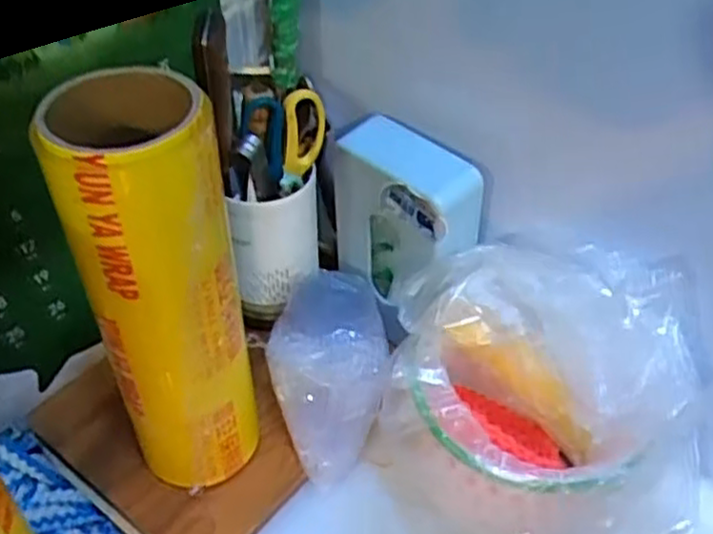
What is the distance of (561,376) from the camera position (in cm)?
53.1

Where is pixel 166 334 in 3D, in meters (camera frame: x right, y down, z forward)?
(-0.118, 0.042, 0.465)

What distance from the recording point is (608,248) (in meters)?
0.53

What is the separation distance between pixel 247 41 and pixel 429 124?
0.575 ft

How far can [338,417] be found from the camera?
57.4 centimetres

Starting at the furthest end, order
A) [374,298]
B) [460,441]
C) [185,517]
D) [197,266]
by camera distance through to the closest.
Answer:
[374,298] → [185,517] → [460,441] → [197,266]

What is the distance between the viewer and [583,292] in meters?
0.52

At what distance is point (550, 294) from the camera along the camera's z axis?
1.735ft

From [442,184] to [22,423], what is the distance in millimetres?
405

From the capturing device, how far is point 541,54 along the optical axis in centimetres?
44.1

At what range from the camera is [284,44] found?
586 mm

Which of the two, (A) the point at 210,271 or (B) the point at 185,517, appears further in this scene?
(B) the point at 185,517

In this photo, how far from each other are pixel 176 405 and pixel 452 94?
0.30 metres

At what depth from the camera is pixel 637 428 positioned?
451mm

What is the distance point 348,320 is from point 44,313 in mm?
251

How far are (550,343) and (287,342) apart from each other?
205 millimetres

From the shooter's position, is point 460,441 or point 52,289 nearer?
point 460,441

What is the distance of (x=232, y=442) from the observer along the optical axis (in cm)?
57.2

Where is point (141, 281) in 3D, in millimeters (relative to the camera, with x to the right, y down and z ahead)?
(-123, 8, 429)

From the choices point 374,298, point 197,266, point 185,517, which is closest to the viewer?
point 197,266

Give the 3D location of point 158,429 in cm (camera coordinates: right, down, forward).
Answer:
(-14.3, 11.7, 54.4)

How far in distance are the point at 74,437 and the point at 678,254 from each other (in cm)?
49.0

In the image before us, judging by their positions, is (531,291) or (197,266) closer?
(197,266)
